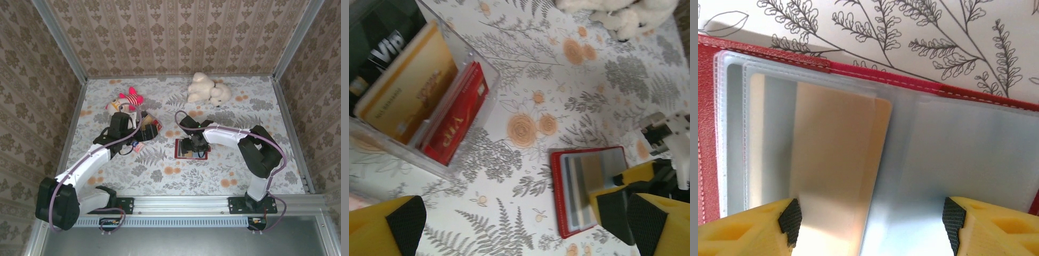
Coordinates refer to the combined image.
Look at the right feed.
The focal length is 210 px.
Operator: The distance from the gripper fingertips to the credit card at (836, 160) is what?
Robot: 2.8 cm from the fingertips.
Operator: Determine the left-right offset of the card holder at (706, 133) from the fingertips.
Robot: I'd say 7.3 cm left.
